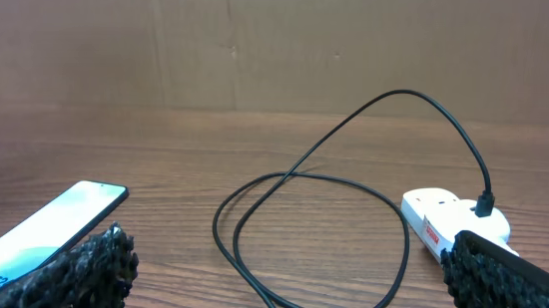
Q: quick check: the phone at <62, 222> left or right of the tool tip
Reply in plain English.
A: Easy: left.
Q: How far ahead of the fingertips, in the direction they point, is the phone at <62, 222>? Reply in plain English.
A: Approximately 20.1cm.
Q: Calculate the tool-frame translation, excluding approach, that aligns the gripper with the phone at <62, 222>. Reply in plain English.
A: The gripper should go 25.5cm to the left and 16.8cm down.
